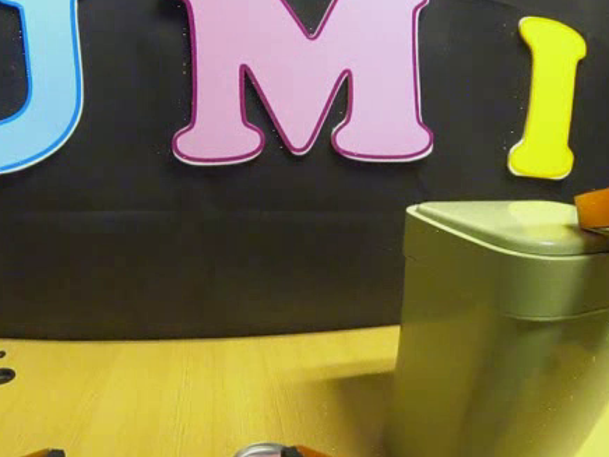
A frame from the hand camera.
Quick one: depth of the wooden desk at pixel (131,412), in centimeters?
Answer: 47.8
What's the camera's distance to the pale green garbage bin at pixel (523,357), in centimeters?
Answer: 26.5
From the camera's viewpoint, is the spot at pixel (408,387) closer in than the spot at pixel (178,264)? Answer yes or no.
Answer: yes
